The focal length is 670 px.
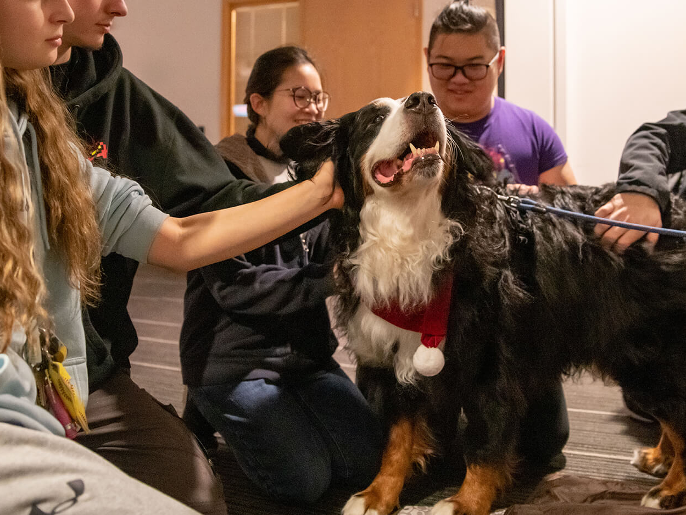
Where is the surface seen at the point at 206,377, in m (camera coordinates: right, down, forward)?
(-0.37, 0.33, 1.88)

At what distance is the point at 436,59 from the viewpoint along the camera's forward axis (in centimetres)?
213

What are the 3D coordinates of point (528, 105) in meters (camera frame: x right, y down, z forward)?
(1.09, -0.90, 3.90)

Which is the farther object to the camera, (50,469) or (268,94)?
(268,94)

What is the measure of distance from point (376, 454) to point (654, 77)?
2962mm

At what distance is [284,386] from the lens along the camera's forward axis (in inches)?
75.9

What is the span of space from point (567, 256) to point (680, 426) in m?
0.52

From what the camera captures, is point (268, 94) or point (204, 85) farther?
point (204, 85)

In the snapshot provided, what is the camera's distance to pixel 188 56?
5443mm

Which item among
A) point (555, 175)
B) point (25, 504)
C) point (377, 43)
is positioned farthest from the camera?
point (377, 43)

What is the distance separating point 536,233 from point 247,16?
4.34m

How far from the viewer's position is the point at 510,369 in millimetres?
1604

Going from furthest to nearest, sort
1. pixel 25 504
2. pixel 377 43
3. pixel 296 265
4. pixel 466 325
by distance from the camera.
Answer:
pixel 377 43, pixel 296 265, pixel 466 325, pixel 25 504

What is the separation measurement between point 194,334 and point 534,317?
946mm

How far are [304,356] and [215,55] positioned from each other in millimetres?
4046

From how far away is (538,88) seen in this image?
12.7 feet

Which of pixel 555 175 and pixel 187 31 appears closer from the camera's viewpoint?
pixel 555 175

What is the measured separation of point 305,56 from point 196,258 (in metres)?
1.05

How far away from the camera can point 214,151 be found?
1.72m

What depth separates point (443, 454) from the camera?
6.42 feet

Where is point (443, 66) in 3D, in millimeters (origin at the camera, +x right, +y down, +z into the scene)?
(319, -607, 2113)

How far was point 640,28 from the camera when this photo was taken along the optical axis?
146 inches

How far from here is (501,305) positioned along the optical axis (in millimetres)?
1579
